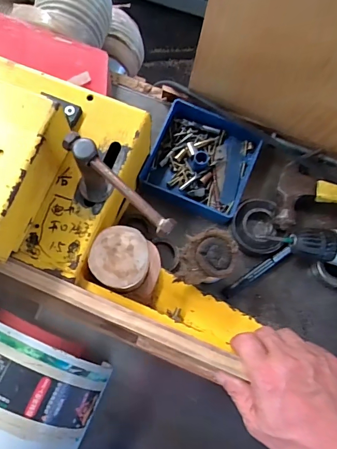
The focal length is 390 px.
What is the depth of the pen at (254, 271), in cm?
52.0
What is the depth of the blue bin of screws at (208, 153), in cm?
55.2
